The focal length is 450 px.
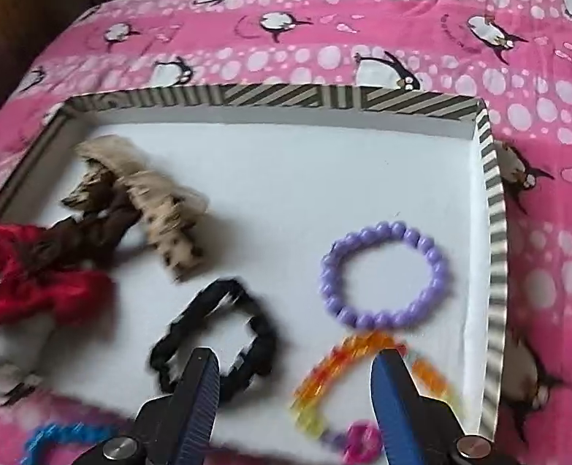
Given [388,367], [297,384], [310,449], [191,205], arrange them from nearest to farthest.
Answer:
[388,367]
[310,449]
[297,384]
[191,205]

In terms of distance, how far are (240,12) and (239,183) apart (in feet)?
0.752

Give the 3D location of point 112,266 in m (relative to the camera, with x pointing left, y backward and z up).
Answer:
(0.109, -0.268, -0.021)

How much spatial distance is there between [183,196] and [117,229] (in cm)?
5.1

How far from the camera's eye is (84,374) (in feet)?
0.742

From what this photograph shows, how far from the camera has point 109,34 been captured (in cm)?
44.7

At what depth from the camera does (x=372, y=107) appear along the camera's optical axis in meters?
0.290

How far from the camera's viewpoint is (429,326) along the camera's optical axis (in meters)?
0.215

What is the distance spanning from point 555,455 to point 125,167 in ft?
0.969

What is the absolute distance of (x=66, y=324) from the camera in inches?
9.72

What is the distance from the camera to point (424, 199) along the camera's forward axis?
0.864 ft

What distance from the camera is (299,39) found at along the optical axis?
1.197 ft

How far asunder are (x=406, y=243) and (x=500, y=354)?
94 millimetres

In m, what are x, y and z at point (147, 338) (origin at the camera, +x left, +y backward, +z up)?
(0.076, -0.235, -0.058)

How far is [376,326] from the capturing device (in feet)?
0.708

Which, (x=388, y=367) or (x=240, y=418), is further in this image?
(x=240, y=418)

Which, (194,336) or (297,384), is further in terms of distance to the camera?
(194,336)

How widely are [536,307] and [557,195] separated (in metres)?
0.085

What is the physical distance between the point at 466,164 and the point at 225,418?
211mm

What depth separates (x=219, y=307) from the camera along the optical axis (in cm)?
24.0

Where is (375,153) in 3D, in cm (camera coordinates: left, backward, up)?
(-5.9, -29.0, 5.2)

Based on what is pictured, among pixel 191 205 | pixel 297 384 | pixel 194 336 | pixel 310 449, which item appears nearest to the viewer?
pixel 310 449

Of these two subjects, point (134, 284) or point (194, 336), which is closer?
point (194, 336)
